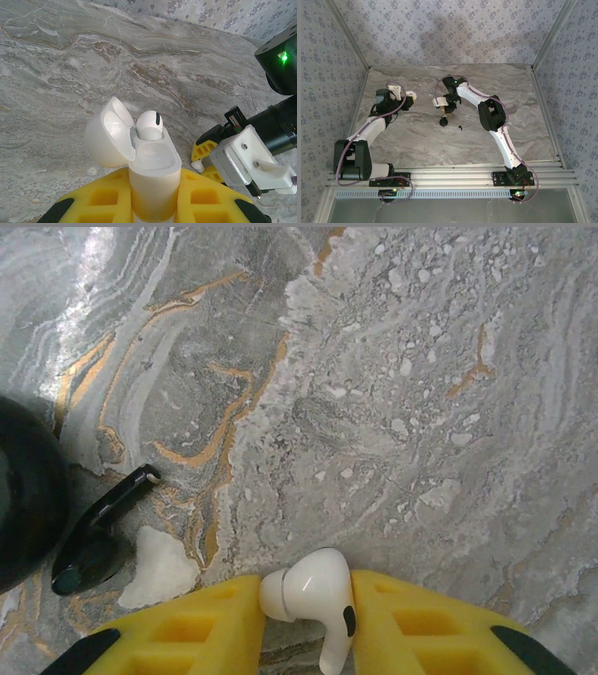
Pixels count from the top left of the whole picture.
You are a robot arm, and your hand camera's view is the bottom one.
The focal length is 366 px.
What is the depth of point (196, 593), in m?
0.08
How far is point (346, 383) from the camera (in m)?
0.10
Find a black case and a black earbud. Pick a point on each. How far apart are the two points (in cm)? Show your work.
Black case: at (24, 497), depth ≈ 7.5 cm
Black earbud: at (97, 540), depth ≈ 8.4 cm
Offset across the image ≈ 1.5 cm
Depth offset = 8.4 - 7.5 = 0.9 cm
Straight-line distance = sqrt(offset across the image^2 + depth offset^2) = sqrt(1.5^2 + 0.9^2) = 1.7 cm
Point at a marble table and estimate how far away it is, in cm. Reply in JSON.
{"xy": [420, 395], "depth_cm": 9.6}
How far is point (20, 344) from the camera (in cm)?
9.0
